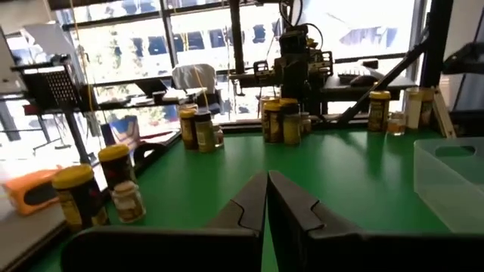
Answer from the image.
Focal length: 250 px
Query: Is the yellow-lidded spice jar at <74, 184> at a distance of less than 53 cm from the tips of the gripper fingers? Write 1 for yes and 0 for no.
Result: 1
